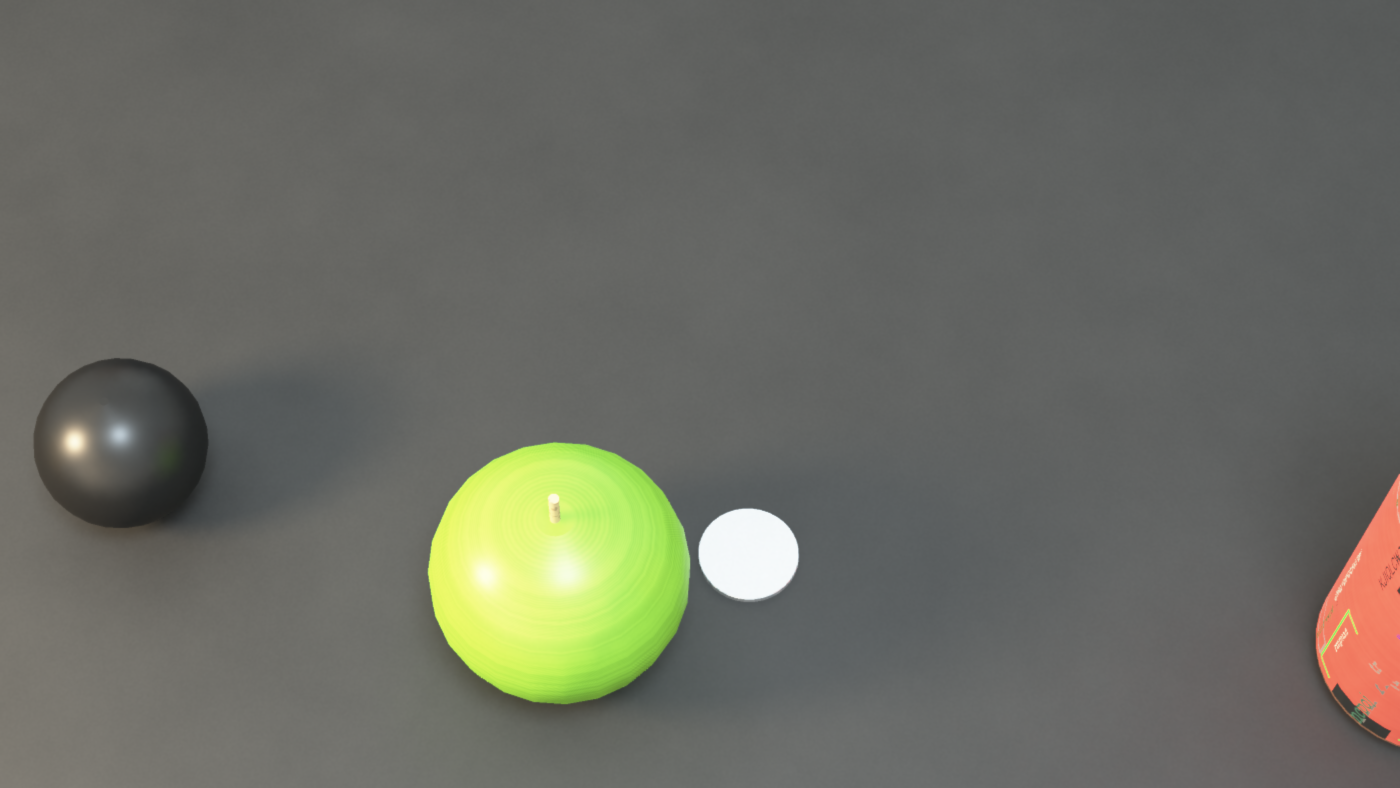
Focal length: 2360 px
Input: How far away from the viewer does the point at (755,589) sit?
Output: Roughly 0.597 m
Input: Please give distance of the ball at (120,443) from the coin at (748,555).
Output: Roughly 0.159 m
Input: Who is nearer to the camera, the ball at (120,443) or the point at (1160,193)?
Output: The ball at (120,443)
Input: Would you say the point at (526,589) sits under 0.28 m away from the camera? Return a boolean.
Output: False
